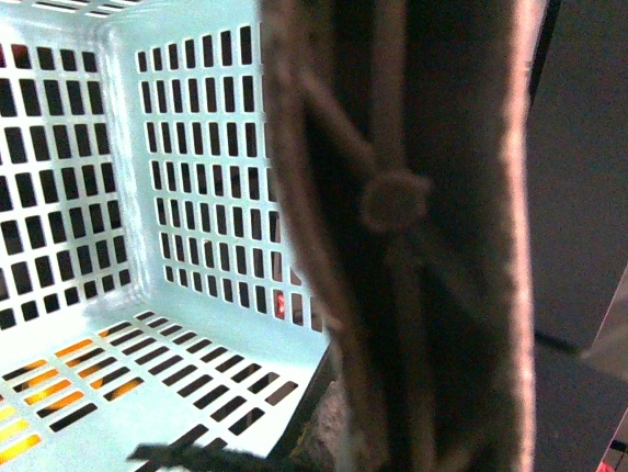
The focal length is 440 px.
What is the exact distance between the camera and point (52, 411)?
0.281m

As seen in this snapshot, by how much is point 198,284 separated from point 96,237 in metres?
0.079

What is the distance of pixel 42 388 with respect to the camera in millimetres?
259

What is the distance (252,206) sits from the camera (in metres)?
0.288

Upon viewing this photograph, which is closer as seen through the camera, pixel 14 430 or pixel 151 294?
pixel 14 430

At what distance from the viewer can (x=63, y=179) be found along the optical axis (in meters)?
0.291

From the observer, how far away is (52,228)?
0.291 m

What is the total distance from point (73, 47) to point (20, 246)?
0.130 m

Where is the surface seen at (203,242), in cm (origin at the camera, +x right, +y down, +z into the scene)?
(-7.9, 0.5, 31.5)

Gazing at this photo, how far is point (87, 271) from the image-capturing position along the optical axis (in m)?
0.316

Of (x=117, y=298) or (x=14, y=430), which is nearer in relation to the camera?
(x=14, y=430)

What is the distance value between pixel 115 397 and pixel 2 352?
3.44 inches

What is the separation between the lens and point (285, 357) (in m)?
0.289

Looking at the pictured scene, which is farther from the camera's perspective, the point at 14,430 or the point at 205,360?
the point at 205,360

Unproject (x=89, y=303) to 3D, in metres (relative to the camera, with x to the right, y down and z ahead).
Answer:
(-0.163, 0.049, 0.319)

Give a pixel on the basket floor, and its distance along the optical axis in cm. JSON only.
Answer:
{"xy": [118, 424], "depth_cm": 23.7}

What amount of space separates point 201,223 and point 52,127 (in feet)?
0.356

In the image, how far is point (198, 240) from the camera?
0.316 metres
